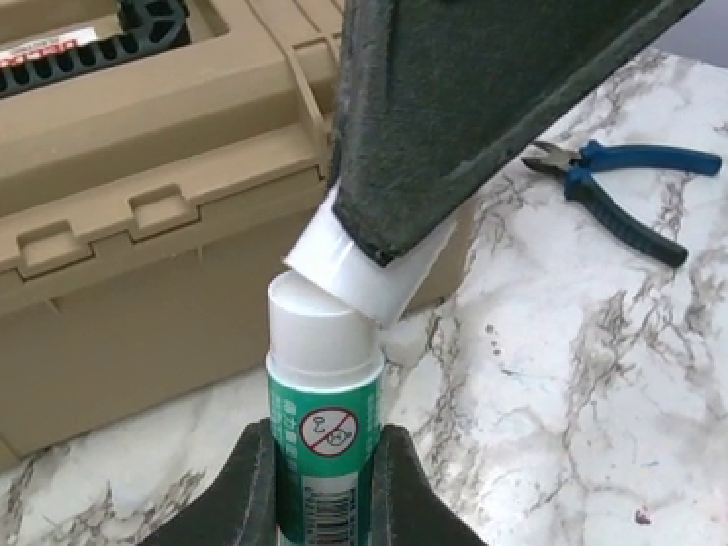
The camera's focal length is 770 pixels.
true distance the spot at pixel x=198, y=349 to the spot at pixel x=550, y=75 (inches) ... 14.4
more distant: the spot at pixel x=523, y=400 or the spot at pixel x=576, y=188 ... spot at pixel x=576, y=188
less depth (the spot at pixel x=249, y=267 vs the spot at pixel x=276, y=177) ... spot at pixel x=276, y=177
